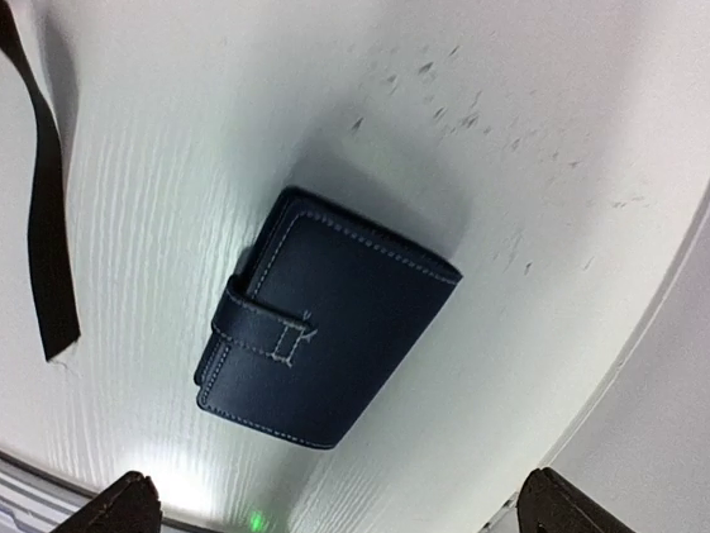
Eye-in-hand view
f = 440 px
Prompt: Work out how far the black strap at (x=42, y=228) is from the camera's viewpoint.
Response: 0.166 metres.

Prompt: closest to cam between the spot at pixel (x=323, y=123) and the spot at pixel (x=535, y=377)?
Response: The spot at pixel (x=323, y=123).

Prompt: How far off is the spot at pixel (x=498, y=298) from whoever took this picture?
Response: 0.191 metres.

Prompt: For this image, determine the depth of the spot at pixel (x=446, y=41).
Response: 0.149 metres.

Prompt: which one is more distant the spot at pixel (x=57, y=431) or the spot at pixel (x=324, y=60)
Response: The spot at pixel (x=57, y=431).

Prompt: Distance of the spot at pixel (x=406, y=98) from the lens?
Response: 0.157 metres.

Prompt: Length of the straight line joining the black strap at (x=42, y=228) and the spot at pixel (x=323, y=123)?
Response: 0.138 metres.

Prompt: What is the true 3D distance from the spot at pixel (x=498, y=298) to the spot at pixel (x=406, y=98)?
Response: 0.097 metres.

